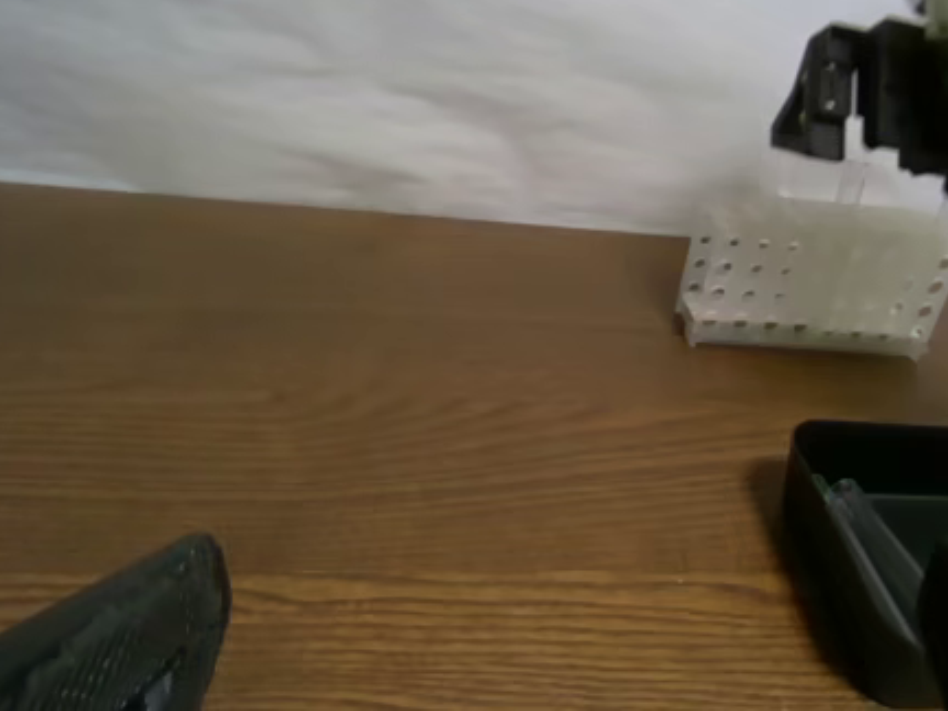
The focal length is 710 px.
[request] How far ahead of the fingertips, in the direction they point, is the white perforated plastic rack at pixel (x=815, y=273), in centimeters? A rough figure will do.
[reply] 37 centimeters
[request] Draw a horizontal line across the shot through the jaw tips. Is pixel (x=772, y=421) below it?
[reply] no
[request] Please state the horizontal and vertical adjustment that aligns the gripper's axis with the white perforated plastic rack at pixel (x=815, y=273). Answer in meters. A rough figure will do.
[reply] right 0.15 meters, then down 0.11 meters
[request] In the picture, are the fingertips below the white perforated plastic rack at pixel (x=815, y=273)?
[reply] yes
